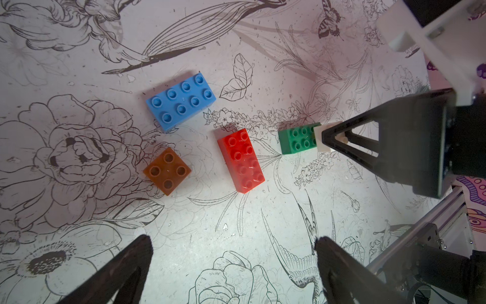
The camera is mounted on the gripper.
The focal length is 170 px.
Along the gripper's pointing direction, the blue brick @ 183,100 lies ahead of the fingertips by 11 centimeters.
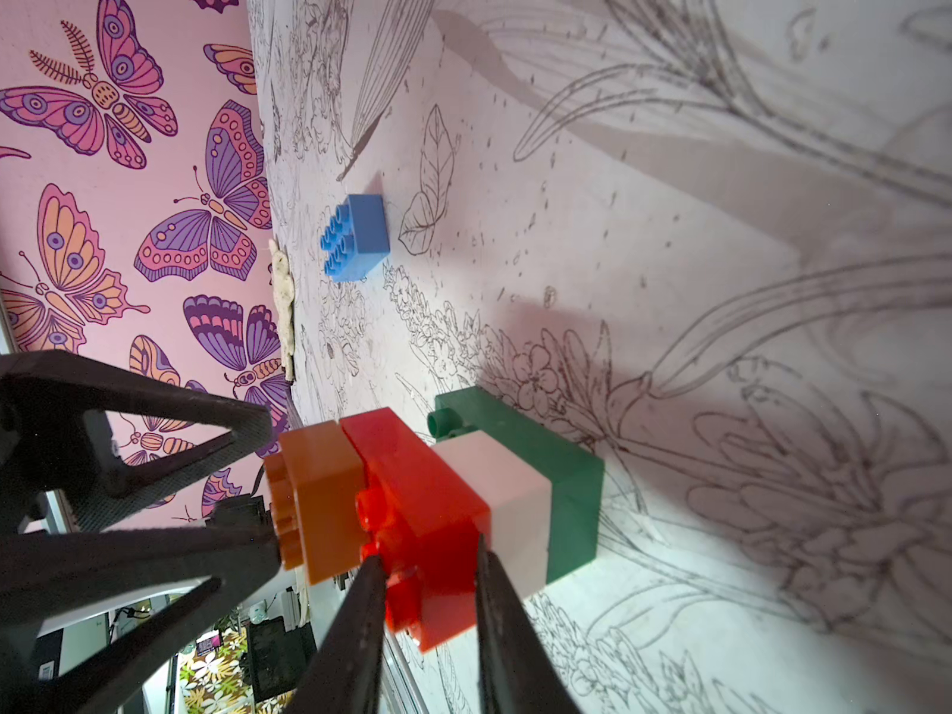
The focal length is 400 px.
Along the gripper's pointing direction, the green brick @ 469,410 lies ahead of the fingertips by 6 centimeters.
